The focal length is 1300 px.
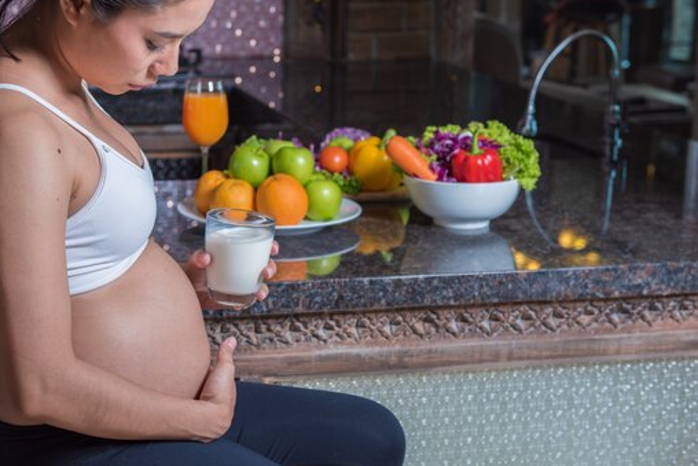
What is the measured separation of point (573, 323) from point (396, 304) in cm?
33

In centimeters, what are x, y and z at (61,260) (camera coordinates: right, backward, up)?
(-31, -141, -3)

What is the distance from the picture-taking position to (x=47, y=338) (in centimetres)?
142

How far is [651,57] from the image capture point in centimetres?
819

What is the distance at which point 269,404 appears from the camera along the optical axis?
5.96 ft

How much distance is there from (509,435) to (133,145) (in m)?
0.90

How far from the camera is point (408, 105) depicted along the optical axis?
13.2ft

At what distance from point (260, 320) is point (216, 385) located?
46 cm

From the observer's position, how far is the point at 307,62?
16.4ft

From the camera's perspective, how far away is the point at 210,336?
209 cm

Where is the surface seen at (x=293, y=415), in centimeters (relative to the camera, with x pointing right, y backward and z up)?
(-8, -181, -25)

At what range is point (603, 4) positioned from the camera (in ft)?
23.9

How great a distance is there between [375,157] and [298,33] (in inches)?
99.2

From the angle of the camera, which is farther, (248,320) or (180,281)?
(248,320)

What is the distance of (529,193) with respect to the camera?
109 inches

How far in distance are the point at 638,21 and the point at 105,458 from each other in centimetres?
716

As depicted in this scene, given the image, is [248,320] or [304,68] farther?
[304,68]

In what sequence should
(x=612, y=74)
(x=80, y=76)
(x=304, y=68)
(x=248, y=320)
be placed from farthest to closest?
(x=304, y=68), (x=612, y=74), (x=248, y=320), (x=80, y=76)

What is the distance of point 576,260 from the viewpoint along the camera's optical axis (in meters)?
2.21

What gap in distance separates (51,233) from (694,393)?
1.33m

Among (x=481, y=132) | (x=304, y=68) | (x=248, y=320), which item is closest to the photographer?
(x=248, y=320)

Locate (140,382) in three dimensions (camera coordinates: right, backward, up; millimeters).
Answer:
(-259, -1619, -187)

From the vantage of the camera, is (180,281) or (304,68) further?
(304,68)
